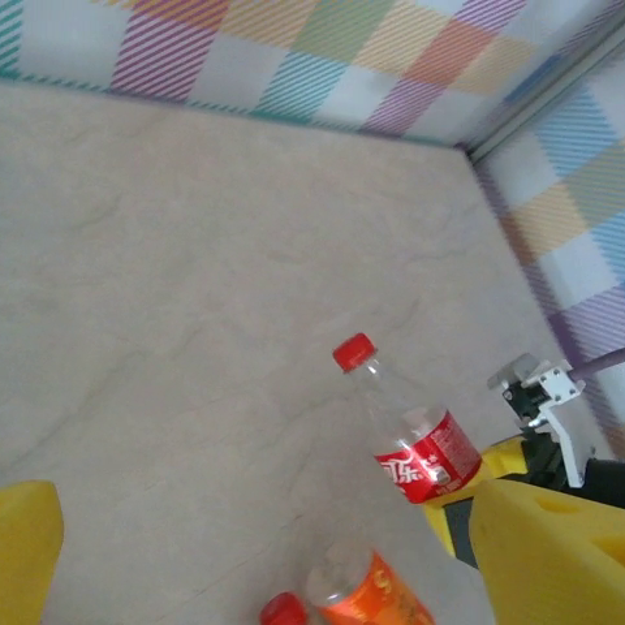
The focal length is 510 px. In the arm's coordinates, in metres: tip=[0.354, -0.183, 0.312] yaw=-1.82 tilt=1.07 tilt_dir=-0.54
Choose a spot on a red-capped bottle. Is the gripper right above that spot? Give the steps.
Red-capped bottle: at (421, 445)
Spot straight below the gripper: (40, 587)
Gap right in the image ≈ 0.219 m
Gap up in the image ≈ 0.089 m
Image right, in the arm's axes = (cos(yaw), sin(yaw)) = (cos(-1.82), sin(-1.82)) = (-0.247, -0.969)
Image up, in the arm's axes = (-sin(yaw), cos(yaw)) = (0.969, -0.247)
Move = gap right × image right + gap up × image up = 0.219 × (-0.247, -0.969) + 0.089 × (0.969, -0.247) = (0.032, -0.234) m
New position = tip + move = (0.354, -0.183) + (0.032, -0.234) = (0.386, -0.417) m
Length of the move = √(0.032² + (-0.234)²) = 0.236 m
Lined up (within 0.02 m)? 0.236 ≥ 0.02, so no
